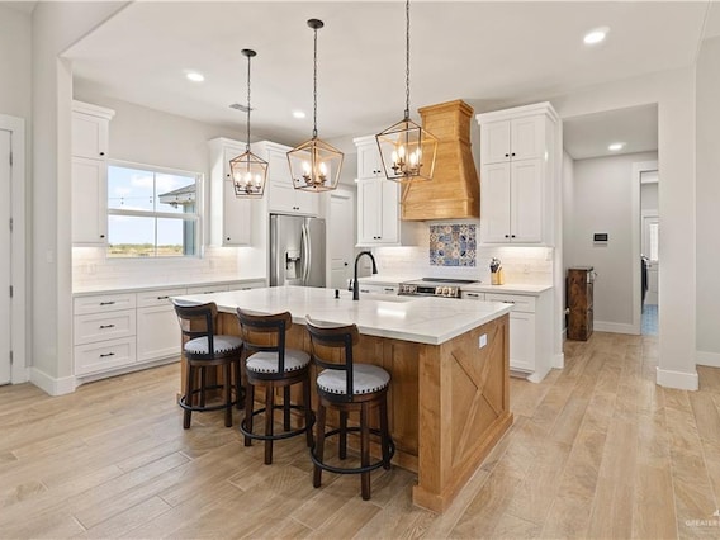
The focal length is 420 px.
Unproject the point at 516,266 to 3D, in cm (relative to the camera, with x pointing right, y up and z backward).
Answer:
(185, 4, -505)

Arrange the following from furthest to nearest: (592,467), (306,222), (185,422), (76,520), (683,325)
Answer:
1. (306,222)
2. (683,325)
3. (185,422)
4. (592,467)
5. (76,520)

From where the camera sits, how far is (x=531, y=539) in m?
1.92

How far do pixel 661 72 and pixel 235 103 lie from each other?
4.41 meters

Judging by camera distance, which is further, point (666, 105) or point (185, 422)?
point (666, 105)

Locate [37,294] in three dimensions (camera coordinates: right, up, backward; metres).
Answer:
(-3.13, -0.24, -4.06)

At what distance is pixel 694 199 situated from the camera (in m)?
3.94

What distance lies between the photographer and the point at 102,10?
10.6ft

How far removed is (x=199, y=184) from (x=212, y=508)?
4.40 meters

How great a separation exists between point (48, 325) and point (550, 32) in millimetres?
5041

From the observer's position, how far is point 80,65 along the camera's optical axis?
390 cm

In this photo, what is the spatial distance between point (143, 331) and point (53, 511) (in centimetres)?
262

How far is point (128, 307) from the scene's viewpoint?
4.39 meters

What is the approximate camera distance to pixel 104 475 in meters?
2.43

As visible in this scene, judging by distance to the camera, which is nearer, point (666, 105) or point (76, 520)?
point (76, 520)

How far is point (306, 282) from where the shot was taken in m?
6.12

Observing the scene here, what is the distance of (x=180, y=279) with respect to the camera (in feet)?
17.7

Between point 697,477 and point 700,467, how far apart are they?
0.51 feet

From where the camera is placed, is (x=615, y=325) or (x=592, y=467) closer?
(x=592, y=467)

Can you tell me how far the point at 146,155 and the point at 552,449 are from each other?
16.7 ft

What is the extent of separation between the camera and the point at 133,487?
231 centimetres

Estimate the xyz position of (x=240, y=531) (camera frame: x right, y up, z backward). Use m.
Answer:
(-0.56, -1.21, -1.95)

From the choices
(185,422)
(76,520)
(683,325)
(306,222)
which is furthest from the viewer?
(306,222)
